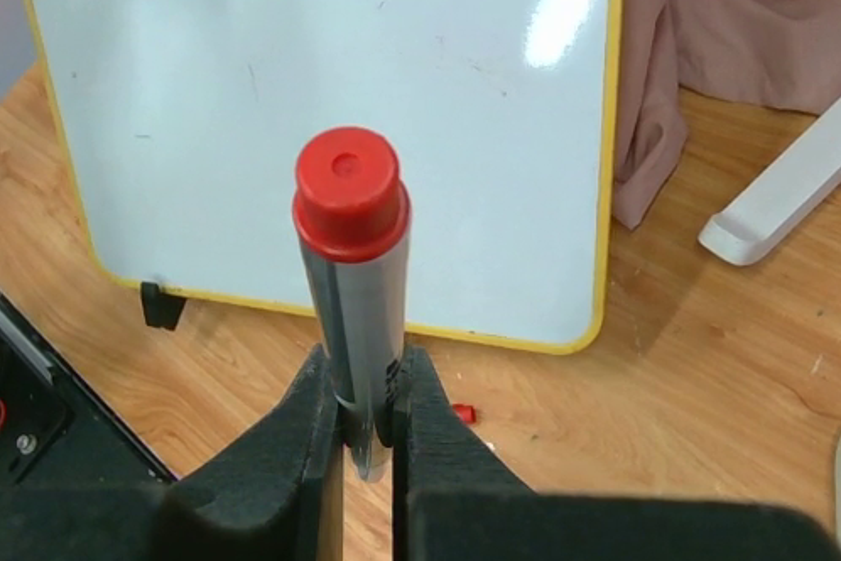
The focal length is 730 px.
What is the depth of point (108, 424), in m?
0.51
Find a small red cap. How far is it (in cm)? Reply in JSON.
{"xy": [350, 200], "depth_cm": 6.6}
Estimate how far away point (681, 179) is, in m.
0.44
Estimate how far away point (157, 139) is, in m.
0.43
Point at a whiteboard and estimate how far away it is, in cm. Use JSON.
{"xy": [384, 2], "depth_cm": 34.1}
